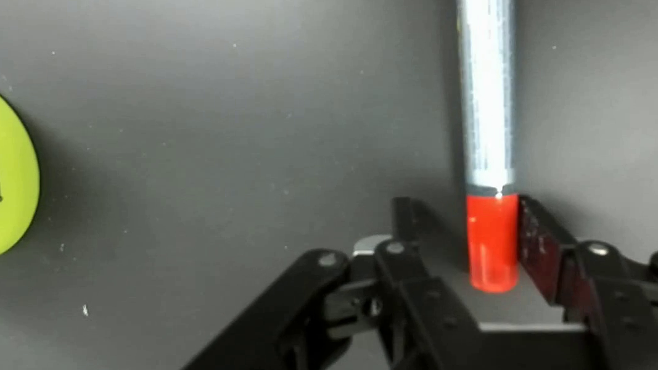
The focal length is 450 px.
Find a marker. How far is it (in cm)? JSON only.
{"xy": [489, 105], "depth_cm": 14.8}
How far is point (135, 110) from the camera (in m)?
0.18
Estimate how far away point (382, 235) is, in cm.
17.7
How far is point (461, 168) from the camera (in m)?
0.17
